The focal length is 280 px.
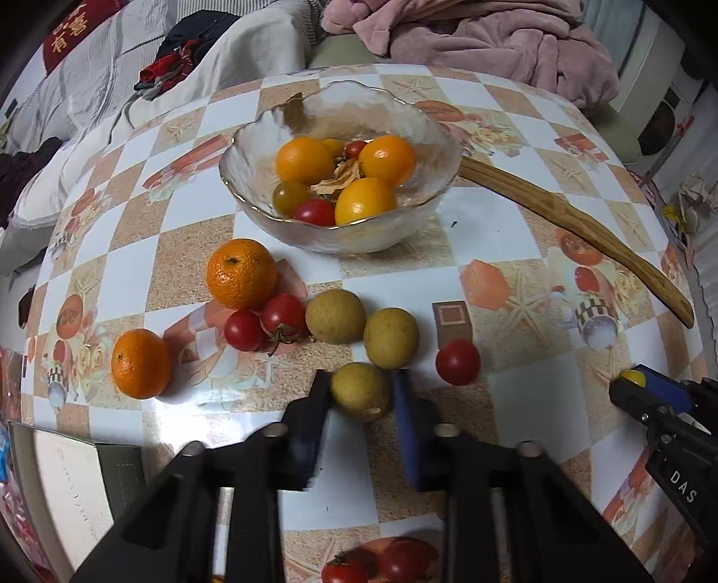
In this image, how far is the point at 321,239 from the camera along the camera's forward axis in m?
0.117

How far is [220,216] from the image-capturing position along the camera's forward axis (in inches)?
6.57

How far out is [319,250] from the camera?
13.4 cm

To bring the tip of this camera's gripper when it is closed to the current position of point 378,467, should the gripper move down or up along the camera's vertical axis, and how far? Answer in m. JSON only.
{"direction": "down", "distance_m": 0.041}

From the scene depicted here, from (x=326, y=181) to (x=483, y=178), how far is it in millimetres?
113

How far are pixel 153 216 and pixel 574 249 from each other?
1.086 ft

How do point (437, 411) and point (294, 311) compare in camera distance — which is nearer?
point (437, 411)

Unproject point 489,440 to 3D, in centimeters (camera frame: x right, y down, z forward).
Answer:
(6.4, 6.8, 11.7)

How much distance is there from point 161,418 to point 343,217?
0.151 meters

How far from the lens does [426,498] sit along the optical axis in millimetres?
108

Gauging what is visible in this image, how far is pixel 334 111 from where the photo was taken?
16.2cm

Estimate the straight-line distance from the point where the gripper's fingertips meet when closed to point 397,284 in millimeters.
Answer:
53

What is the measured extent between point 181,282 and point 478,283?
0.594 feet

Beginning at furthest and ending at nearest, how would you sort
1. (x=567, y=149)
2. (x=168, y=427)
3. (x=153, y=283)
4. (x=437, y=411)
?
1. (x=567, y=149)
2. (x=153, y=283)
3. (x=168, y=427)
4. (x=437, y=411)

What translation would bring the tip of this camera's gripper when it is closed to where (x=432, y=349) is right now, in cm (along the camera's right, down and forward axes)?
(3.6, -1.3, 0.4)

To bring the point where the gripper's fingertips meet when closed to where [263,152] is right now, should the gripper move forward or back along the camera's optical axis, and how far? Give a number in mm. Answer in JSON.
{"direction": "forward", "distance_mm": 20}

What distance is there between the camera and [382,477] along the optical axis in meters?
0.112

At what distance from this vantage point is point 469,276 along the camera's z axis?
0.150 m

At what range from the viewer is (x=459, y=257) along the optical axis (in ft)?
0.506

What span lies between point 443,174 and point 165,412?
0.204 metres

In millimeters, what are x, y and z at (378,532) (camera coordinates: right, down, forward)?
(8, 110, 101)

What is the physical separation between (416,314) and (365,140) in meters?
0.131

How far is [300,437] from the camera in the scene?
7.5cm

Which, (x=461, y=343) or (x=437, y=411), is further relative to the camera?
(x=461, y=343)

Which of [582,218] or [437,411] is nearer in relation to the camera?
[437,411]

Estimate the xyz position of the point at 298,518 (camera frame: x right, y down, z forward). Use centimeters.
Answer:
(-3.1, 10.3, 10.3)

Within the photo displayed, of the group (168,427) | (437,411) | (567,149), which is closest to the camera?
(437,411)
